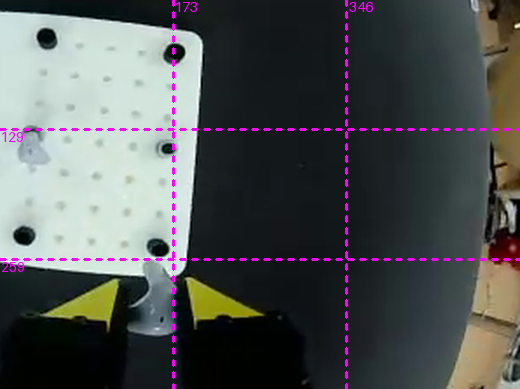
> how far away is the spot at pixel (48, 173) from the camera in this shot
Around 188 mm.
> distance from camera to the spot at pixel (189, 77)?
Around 222 mm.
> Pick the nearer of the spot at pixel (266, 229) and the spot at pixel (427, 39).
The spot at pixel (266, 229).
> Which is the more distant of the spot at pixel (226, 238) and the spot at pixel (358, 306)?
The spot at pixel (358, 306).
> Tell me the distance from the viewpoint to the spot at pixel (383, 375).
Around 325 mm.
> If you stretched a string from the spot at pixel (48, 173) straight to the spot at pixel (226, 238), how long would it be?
Around 120 mm.
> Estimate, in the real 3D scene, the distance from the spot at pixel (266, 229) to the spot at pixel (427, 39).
Around 262 mm.
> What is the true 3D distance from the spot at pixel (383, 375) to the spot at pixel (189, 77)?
Around 326 mm.
